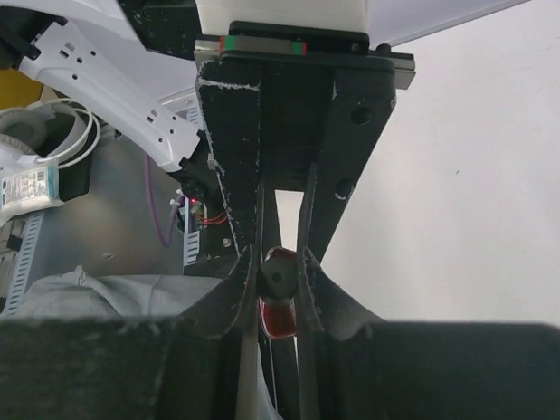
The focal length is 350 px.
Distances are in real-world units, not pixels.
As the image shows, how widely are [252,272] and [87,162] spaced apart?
757mm

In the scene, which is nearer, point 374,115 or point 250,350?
point 250,350

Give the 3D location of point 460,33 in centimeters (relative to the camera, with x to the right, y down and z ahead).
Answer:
(32.1, -31.3, 62.4)

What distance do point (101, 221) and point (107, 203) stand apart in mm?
40

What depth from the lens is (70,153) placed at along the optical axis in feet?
2.386

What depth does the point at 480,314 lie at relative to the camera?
1.345 feet

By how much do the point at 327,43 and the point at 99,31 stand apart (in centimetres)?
68.4

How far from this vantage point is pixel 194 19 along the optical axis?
0.196 m

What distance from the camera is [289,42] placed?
0.400 feet

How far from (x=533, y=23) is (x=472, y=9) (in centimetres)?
15.1

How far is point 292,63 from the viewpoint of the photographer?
4.70 inches

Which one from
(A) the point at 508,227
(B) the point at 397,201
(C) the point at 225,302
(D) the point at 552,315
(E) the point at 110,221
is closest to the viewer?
(C) the point at 225,302

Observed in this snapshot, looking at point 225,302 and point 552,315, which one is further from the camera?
point 552,315

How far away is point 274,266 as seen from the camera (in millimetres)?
127

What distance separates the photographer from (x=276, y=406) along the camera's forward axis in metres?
0.428

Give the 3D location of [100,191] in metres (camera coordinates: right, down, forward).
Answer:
(-0.359, -0.037, 0.707)

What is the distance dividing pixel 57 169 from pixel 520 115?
2.694 ft

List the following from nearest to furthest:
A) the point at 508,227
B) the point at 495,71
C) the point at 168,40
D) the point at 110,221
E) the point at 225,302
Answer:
the point at 225,302, the point at 168,40, the point at 508,227, the point at 495,71, the point at 110,221

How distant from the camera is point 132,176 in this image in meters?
0.699

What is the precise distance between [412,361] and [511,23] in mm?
762

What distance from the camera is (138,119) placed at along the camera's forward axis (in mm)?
418

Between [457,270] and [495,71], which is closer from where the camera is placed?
[457,270]

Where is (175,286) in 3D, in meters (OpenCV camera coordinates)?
(-0.146, 0.107, 0.493)
